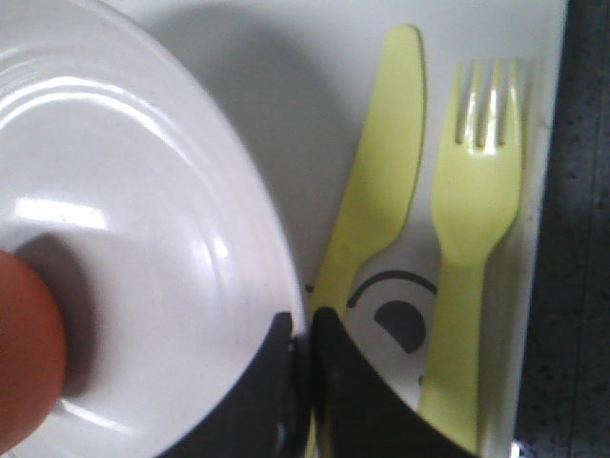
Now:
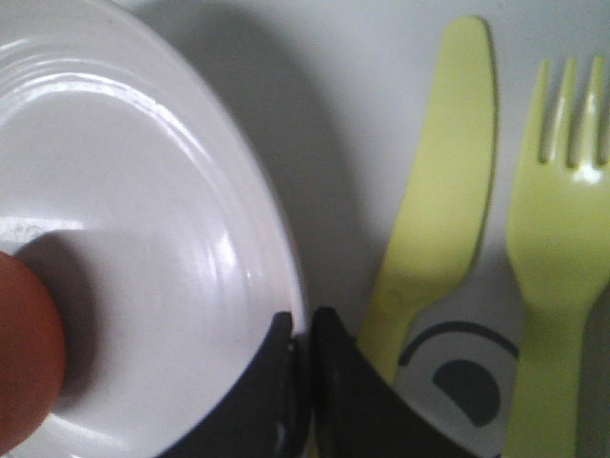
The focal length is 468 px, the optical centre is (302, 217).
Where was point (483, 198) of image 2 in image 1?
[414, 172]
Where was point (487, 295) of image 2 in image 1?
[416, 248]
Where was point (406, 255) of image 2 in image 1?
[354, 218]
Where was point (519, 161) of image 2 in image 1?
[441, 142]
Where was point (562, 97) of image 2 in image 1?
[473, 92]
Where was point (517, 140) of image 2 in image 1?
[440, 126]
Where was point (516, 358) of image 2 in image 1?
[435, 296]
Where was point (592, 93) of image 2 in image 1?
[494, 89]
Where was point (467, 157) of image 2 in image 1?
[402, 139]
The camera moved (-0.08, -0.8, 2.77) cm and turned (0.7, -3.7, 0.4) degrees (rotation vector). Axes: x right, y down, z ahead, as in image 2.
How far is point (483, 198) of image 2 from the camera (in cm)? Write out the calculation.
In image 1: (414, 172)
Lens distortion: small
Corrected for the turn = (414, 172) rotated by (-0.7, 3.7, -0.4) degrees = (446, 176)
Shift in x = 446 - 483 = -37 px
Pixels from centre = 446 - 302 = 144 px
Depth = (focal length * move right - pixels from centre * move ahead) / shift = (468 * (-0.08) - 144 * 2.77) / (-37) = (-37.44 - 398.88) / (-37) = -436.32 / (-37) = 11.8 cm
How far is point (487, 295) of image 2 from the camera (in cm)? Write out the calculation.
In image 1: (416, 248)
Lens distortion: small
Corrected for the turn = (416, 248) rotated by (-0.7, 3.7, -0.4) degrees = (449, 253)
Shift in y = 253 - 295 = -42 px
Pixels from centre = 253 - 217 = 36 px
Depth = (focal length * move down - pixels from centre * move ahead) / shift = (468 * (-0.8) - 36 * 2.77) / (-42) = (-374.4 - 99.72) / (-42) = -474.12 / (-42) = 11.3 cm
